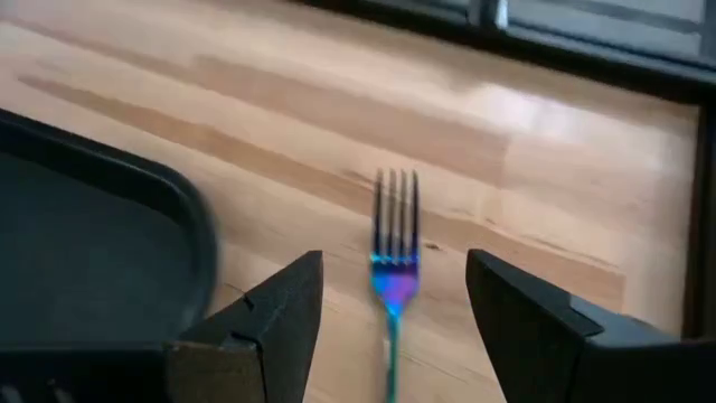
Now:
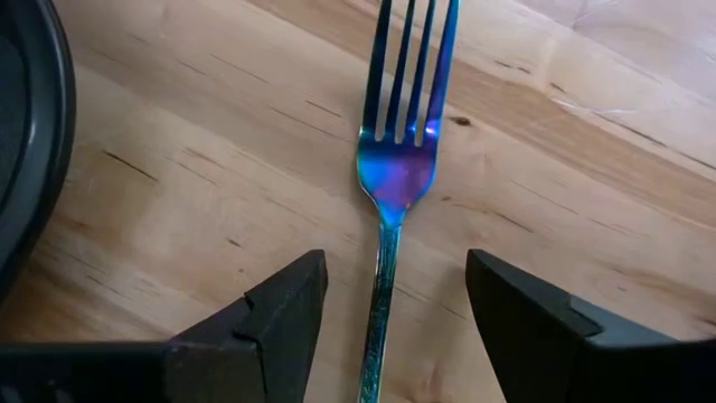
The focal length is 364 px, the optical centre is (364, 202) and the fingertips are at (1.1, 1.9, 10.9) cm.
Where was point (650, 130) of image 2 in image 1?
[555, 241]
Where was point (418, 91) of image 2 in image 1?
[404, 231]
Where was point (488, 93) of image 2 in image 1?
[447, 229]
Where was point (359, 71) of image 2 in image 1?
[368, 223]
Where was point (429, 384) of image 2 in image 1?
out of view
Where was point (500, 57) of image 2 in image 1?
[452, 207]
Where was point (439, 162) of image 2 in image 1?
[422, 274]
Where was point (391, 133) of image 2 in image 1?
[390, 257]
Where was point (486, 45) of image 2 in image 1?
[442, 201]
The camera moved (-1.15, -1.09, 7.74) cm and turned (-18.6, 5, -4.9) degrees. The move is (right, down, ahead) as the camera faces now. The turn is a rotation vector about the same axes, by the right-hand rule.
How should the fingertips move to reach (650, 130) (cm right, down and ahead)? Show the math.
Match in image 1: (555, 241)
Lens distortion: small
With the camera's turn undone = (555, 241) rotated by (18.6, -5, 4.9) degrees = (519, 137)
Disparity in x = 519 - 650 = -131 px
Pixels from centre = 519 - 364 = 155 px
Depth = (focal length * move right - pixels from centre * move ahead) / disparity = (364 * (-1.15) - 155 * 7.74) / (-131) = (-418.6 - 1199.7) / (-131) = -1618.3 / (-131) = 12.4 cm
Right of the camera ≈ 9.9 cm
Down from the camera ≈ -2.5 cm
Offset = (right, down, depth) - fingertips = (9.9, -2.5, 12.4) - (1.1, 1.9, 10.9) = (8.8, -4.4, 1.5) cm
Is that point where the fingertips would close? no
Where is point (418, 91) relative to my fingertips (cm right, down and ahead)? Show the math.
Match in image 1: (404, 231)
Lens distortion: small
With the camera's turn undone = (404, 231) rotated by (18.6, -5, 4.9) degrees = (375, 113)
Disparity in x = 375 - 418 = -43 px
Pixels from centre = 375 - 364 = 11 px
Depth = (focal length * move right - pixels from centre * move ahead) / disparity = (364 * (-1.15) - 11 * 7.74) / (-43) = (-418.6 - 85.14) / (-43) = -503.74 / (-43) = 11.7 cm
Right of the camera = (x - centre x) * depth / focal length = (418 - 364) * 11.7 / 364 = 1.7 cm
Down from the camera = (y - centre y) * depth / focal length = (91 - 202) * 11.7 / 364 = -3.6 cm
Offset = (right, down, depth) - fingertips = (1.7, -3.6, 11.7) - (1.1, 1.9, 10.9) = (0.6, -5.5, 0.8) cm
Is that point where the fingertips would close? no
